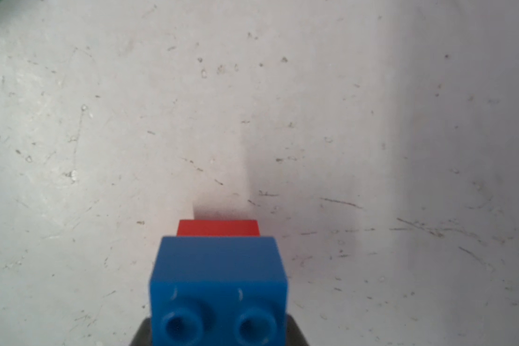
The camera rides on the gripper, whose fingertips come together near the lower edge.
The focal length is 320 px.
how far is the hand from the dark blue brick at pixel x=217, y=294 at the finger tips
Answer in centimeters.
3.0 centimeters
